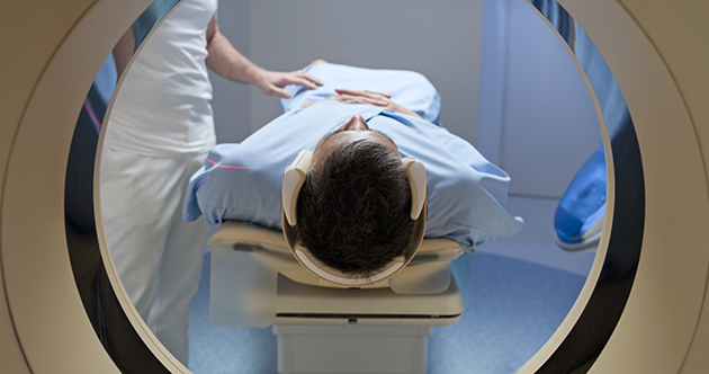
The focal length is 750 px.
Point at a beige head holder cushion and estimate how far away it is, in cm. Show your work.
Pixel: (328, 270)
Edges: (280, 217), (424, 229)
Apparent size = √((424 - 280)² + (229 - 217)²) = 144 px
True size ≈ 21.0 cm
Depth = focal length · true size / apparent size = 750 · 21.0 / 144 = 109.4 cm
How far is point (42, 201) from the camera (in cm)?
85.0
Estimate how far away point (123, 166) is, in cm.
150.8
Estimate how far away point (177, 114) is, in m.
1.584
